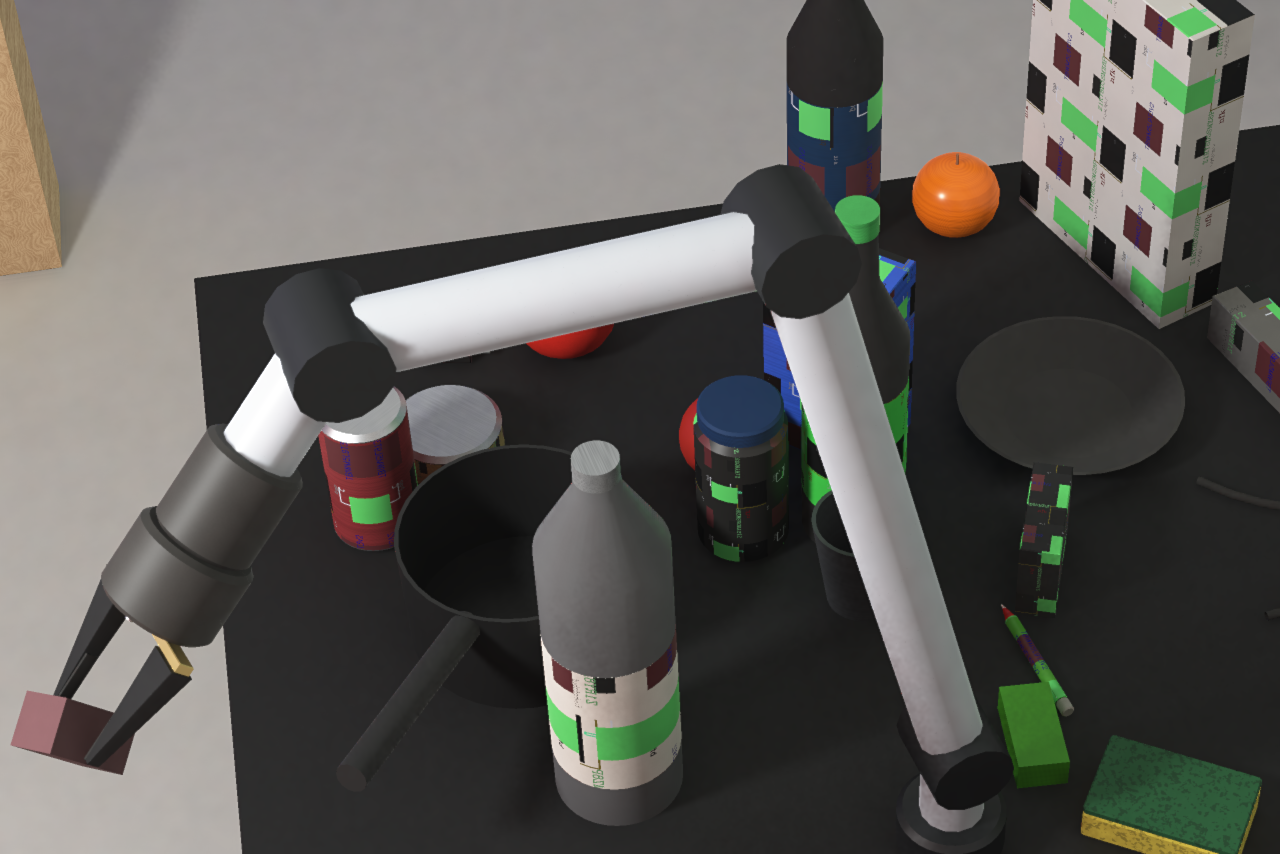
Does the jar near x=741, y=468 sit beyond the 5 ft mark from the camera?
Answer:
yes
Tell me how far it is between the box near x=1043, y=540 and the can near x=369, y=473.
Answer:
1.6 ft
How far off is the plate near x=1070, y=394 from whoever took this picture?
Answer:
7.2 ft
